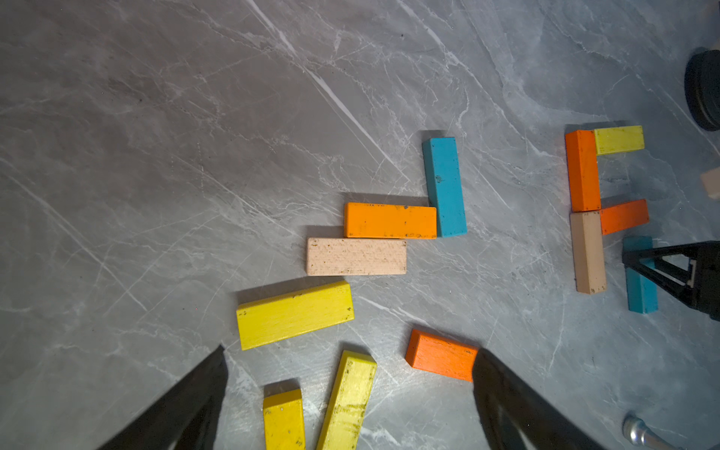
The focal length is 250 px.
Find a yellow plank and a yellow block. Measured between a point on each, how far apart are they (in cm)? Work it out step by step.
Yellow plank: at (283, 419), depth: about 19.1 cm
Yellow block: at (273, 319), depth: about 19.2 cm
Gap in the image plane: about 7.1 cm
Depth gap = 19.2 - 19.1 = 0.1 cm
Total distance = sqrt(gap in the image plane^2 + depth gap^2) = sqrt(7.1^2 + 0.1^2) = 7.1 cm
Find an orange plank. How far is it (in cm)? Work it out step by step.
Position in the image: (438, 355)
Edges: (437, 373), (446, 339)
Size in the image = sqrt((446 - 437)^2 + (373 - 339)^2) = 35 px
True size: about 3.0 cm
Depth = focal length * true size / size in the image = 250 * 3.0 / 35 = 21.4 cm
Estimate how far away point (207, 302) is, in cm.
19.3
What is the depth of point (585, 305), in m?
0.304
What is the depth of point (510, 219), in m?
0.277
